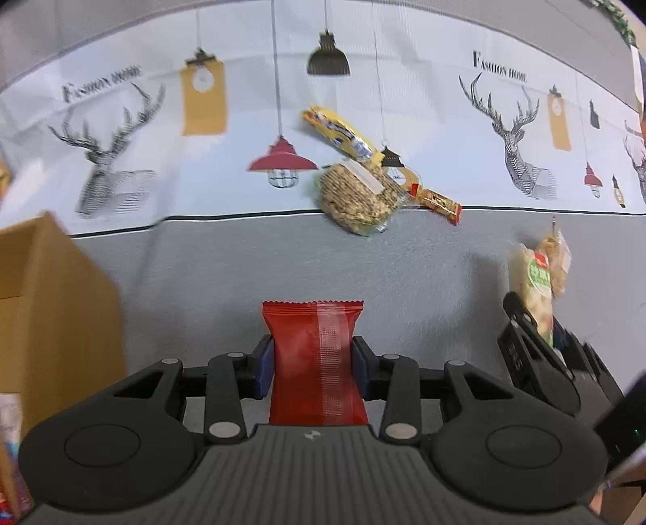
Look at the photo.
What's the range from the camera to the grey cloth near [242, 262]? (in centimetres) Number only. 27.4
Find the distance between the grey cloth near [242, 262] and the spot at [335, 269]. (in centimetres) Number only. 8.6
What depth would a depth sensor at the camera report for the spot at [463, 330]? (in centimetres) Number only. 26.0
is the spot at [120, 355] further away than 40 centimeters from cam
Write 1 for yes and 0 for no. 0
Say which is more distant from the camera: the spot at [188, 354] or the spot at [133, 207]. spot at [133, 207]
